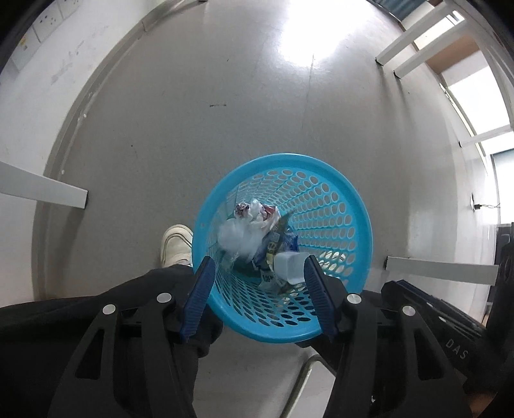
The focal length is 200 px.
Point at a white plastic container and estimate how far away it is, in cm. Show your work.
Location: (288, 264)
Edges: (291, 251), (291, 284)
Apparent size = 284 - 251 = 33 px
Actual size: about 6.5 cm
Depth = focal length * actual size / apparent size = 200 * 6.5 / 33 = 39.4 cm
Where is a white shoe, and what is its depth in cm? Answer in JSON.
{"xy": [177, 238], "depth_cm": 39.5}
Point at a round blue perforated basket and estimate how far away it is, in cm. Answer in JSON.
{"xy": [331, 224], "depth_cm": 35.2}
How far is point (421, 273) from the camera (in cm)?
42.2
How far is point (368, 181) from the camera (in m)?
0.591
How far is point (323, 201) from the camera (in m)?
0.336
